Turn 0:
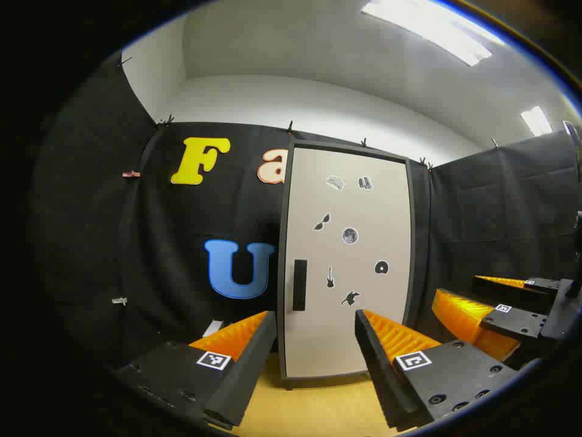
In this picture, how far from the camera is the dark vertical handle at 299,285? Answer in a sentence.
The depth of the dark vertical handle at 299,285 is 44.4 centimeters.
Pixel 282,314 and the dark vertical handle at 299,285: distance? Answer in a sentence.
Measured point to point, pixel 282,314 and the dark vertical handle at 299,285 are 10.4 centimeters apart.
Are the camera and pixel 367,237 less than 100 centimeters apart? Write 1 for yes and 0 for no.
1
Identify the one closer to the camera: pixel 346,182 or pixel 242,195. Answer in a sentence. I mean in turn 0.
In the depth comparison of pixel 346,182 and pixel 242,195, the closer one is pixel 346,182.
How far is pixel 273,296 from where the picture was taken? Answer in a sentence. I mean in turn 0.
From where the picture was taken, pixel 273,296 is about 83.6 centimeters away.
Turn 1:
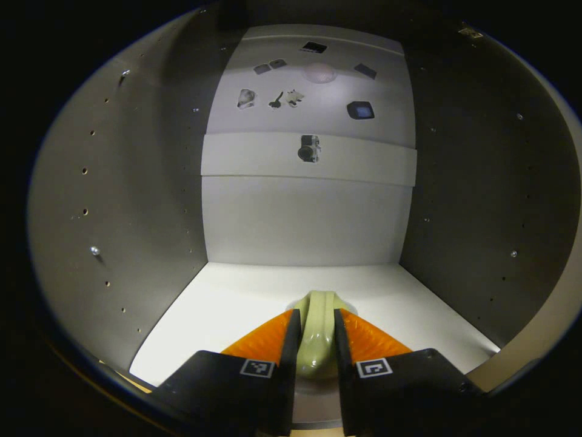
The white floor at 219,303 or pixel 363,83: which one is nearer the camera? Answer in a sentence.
Between the white floor at 219,303 and pixel 363,83, the one closer to the camera is the white floor at 219,303.
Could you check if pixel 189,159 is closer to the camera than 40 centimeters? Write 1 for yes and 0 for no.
1
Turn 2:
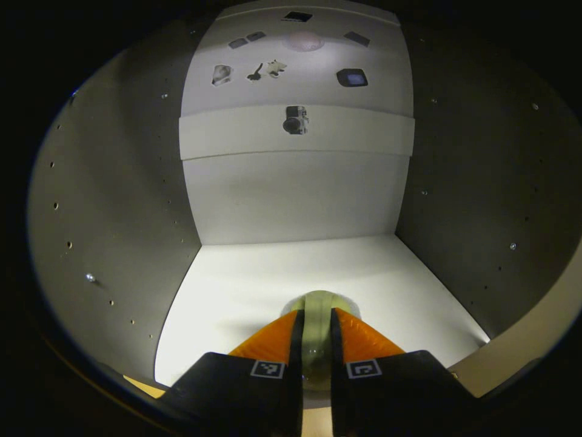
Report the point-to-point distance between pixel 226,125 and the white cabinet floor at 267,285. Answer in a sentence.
In the real scene, pixel 226,125 and the white cabinet floor at 267,285 are separated by 24.6 centimeters, point to point.
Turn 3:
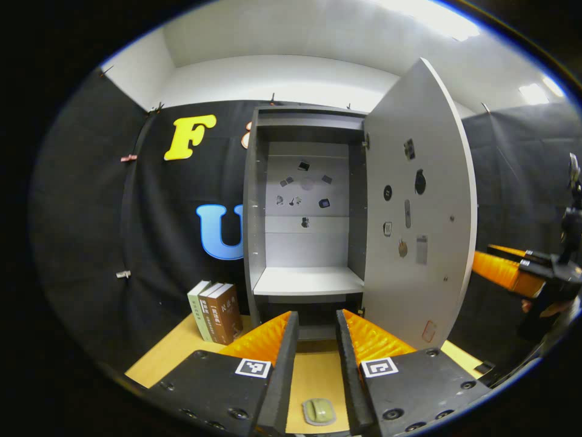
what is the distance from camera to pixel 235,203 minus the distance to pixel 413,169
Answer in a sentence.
Relative to the camera, pixel 235,203 is deeper than pixel 413,169 by 62.9 centimeters.
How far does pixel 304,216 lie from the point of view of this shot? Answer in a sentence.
The z-distance from the camera to pixel 304,216 is 81.6 centimeters.
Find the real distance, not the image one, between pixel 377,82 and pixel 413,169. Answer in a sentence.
The vector from pixel 377,82 to pixel 413,169 has a length of 153.6 centimeters.
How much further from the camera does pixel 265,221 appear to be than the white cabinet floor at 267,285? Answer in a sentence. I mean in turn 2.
Taking the white cabinet floor at 267,285 as the reference, pixel 265,221 is farther away by 7.2 centimeters.
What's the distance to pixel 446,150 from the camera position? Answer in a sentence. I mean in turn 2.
The distance between the lens and pixel 446,150 is 17.3 centimeters.
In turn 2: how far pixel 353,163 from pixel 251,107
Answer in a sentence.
The estimated distance from pixel 251,107 to pixel 353,163 is 17.3 centimeters.
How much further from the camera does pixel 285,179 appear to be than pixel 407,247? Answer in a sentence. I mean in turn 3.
Pixel 285,179 is more remote from the camera than pixel 407,247 by 50.7 centimeters.
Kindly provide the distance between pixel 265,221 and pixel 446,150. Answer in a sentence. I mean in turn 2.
The distance of pixel 265,221 from pixel 446,150 is about 28.7 centimeters.
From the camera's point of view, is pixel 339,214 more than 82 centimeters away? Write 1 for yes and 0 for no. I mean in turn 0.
0
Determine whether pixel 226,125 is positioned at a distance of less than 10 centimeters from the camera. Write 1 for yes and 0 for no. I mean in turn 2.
0
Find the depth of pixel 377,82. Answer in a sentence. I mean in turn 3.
Looking through the camera, pixel 377,82 is about 112.3 centimeters away.
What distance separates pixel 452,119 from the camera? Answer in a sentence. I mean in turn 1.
Measured from the camera, pixel 452,119 is 16.0 centimeters away.
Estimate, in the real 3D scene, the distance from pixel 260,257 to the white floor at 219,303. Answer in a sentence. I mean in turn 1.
Between pixel 260,257 and the white floor at 219,303, the distance is 12.6 centimeters.
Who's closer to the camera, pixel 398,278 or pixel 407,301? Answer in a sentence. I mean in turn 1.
Looking at pixel 398,278 and pixel 407,301, what sits nearer the lens is pixel 407,301.
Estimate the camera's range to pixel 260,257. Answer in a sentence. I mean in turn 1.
The estimated depth of pixel 260,257 from the camera is 31.8 centimeters.
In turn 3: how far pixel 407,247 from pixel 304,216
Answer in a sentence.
Measured in 3D, the distance from pixel 407,247 to pixel 304,216 is 52.9 centimeters.
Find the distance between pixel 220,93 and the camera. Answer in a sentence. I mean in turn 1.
The z-distance from the camera to pixel 220,93 is 25.3 centimeters.
